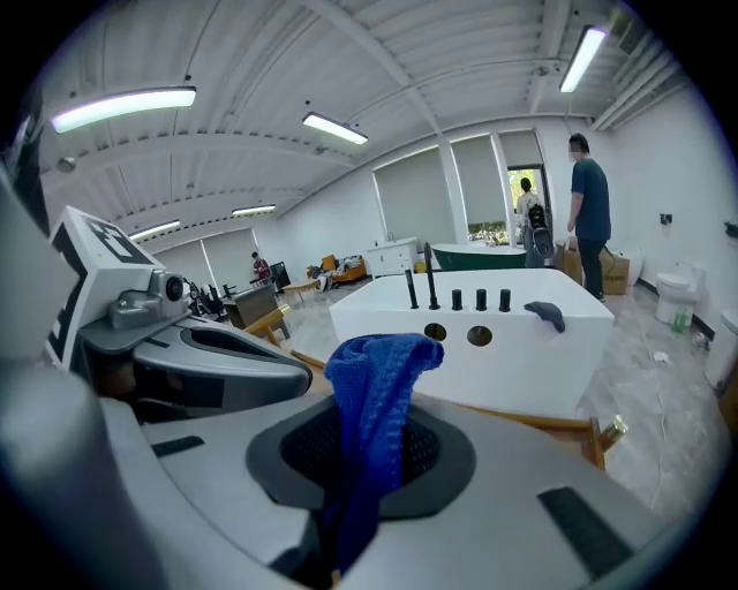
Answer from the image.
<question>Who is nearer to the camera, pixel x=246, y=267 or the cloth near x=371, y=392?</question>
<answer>the cloth near x=371, y=392</answer>
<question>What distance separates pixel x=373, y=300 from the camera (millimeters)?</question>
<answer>1124 millimeters</answer>
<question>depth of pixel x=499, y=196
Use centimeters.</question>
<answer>246.1 centimeters</answer>
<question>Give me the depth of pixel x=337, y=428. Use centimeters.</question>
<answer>8.1 centimeters</answer>
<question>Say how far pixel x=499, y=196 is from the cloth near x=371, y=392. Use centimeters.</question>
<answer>402.6 centimeters</answer>
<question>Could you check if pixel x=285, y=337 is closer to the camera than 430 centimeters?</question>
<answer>yes</answer>
